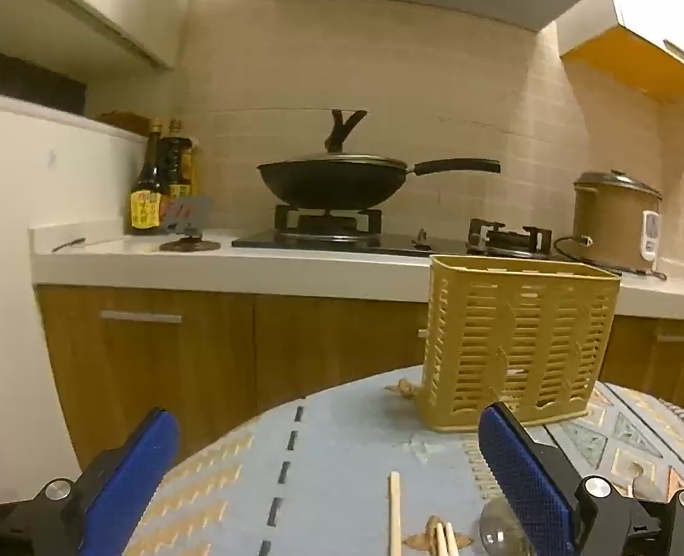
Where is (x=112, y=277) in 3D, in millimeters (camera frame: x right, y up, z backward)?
(-335, 6, -480)

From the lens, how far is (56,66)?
707 mm

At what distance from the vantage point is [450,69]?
98.9 cm

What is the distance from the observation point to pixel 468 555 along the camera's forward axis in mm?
170

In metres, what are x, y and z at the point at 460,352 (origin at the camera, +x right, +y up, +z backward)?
(0.096, -0.059, -0.289)

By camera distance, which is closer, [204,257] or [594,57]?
[204,257]

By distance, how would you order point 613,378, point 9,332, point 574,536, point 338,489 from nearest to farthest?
point 574,536
point 338,489
point 9,332
point 613,378

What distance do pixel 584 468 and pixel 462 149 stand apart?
38.40 inches

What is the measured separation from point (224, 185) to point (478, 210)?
749 mm

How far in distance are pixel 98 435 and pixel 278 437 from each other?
49.6 centimetres

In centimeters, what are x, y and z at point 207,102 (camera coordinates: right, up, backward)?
(-39.3, 52.9, -98.8)

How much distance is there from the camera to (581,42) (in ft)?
2.74

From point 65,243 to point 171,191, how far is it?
337mm

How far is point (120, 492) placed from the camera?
0.215 feet

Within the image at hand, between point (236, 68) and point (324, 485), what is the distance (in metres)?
1.11

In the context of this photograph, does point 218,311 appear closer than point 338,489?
No

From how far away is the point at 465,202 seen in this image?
106.3cm

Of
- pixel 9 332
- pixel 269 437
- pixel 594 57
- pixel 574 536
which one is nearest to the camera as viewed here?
pixel 574 536

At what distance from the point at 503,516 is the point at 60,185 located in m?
0.78

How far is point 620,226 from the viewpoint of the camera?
74.4 centimetres

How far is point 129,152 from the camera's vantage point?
0.78 metres

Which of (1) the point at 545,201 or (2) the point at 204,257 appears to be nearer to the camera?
(2) the point at 204,257

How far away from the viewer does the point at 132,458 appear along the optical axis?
74 mm
